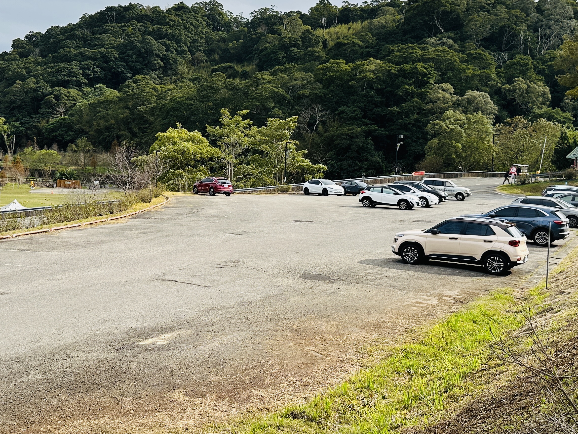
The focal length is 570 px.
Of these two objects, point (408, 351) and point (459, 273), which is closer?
point (408, 351)

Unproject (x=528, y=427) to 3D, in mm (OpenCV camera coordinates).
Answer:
(1897, 1675, 4788)

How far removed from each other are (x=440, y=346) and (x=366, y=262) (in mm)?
8389

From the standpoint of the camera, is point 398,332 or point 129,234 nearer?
point 398,332

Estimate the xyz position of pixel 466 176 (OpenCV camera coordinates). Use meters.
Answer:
(21.48, -5.02, 71.43)

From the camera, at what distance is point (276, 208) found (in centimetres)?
3421

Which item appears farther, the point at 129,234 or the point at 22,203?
the point at 22,203

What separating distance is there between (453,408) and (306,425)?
5.60 ft

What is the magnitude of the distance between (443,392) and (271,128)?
5133 centimetres

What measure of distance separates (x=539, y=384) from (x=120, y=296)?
9752 millimetres

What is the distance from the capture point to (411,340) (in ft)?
33.4

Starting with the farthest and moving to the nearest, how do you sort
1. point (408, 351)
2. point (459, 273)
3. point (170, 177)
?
point (170, 177) → point (459, 273) → point (408, 351)

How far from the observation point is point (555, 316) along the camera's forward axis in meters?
9.90

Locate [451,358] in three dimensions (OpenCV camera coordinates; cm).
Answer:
(244, 212, 895)

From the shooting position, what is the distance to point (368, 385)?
804cm

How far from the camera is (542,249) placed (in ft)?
70.6

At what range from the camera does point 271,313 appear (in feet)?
39.2

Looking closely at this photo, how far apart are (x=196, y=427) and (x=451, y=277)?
10824 mm

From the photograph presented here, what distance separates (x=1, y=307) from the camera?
12.1 m

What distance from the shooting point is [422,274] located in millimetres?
16430

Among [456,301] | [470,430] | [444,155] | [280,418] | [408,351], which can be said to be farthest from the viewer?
[444,155]

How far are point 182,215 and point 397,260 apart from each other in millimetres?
15181

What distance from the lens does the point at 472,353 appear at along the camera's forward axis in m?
9.19
